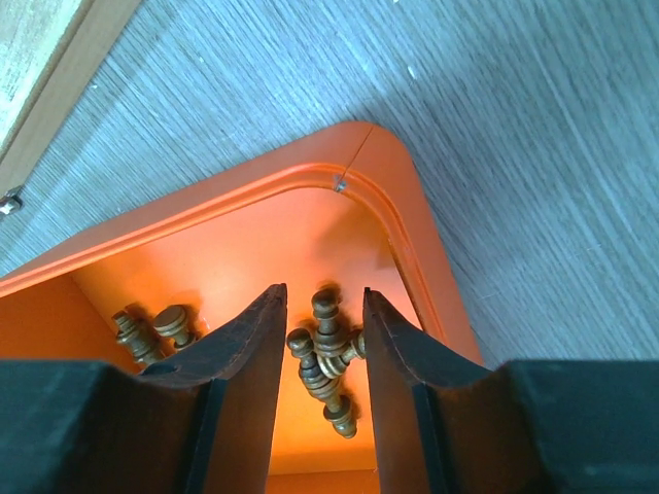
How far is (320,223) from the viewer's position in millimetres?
162

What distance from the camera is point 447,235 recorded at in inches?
6.10

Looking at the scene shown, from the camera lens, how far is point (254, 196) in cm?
10.1

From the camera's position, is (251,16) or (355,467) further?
(355,467)

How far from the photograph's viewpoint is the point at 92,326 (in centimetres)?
21.6

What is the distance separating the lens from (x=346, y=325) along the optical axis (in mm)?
184

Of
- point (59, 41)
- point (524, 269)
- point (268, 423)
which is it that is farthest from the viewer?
point (524, 269)

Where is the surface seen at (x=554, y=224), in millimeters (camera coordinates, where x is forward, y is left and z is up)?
(144, -80, 8)

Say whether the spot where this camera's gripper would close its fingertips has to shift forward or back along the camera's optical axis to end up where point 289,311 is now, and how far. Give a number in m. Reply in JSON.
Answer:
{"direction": "forward", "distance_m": 0.038}

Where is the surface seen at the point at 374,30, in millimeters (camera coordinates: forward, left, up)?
(127, -14, 69)

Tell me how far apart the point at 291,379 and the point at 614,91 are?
18.1 centimetres

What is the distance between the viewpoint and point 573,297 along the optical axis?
155mm

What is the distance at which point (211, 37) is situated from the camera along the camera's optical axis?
139 mm

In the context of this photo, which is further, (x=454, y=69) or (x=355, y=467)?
(x=355, y=467)

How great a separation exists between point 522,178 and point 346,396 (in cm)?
13.2

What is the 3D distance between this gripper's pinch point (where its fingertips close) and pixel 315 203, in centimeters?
3.6

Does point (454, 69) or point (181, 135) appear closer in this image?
point (454, 69)

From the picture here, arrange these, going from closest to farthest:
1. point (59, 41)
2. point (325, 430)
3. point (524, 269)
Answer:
point (59, 41), point (524, 269), point (325, 430)

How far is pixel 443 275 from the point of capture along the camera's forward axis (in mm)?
139

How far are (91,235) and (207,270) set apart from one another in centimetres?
4.9

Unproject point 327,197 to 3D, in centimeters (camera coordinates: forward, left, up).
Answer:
(15.6, 0.1, 1.9)

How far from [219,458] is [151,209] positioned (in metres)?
0.111

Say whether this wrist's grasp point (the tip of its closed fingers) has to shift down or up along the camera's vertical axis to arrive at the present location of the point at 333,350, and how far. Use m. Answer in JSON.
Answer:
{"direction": "down", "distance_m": 0.028}

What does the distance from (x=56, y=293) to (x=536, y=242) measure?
22.3 centimetres

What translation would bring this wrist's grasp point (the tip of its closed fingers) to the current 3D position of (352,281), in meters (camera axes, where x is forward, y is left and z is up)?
(0.023, -0.012, 0.003)

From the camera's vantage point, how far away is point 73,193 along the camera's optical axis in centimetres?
18.6
